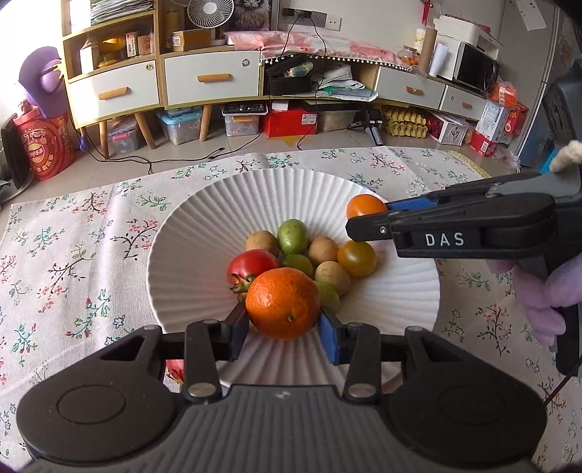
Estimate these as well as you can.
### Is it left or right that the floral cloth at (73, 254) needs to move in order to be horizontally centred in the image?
right

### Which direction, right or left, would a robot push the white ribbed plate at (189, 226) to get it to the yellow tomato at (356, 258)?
right

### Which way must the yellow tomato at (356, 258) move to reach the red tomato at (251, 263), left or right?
left

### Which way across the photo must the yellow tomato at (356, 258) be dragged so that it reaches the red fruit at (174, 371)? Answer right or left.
left

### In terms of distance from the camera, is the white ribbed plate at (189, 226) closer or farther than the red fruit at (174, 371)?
farther

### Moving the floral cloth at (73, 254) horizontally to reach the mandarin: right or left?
right

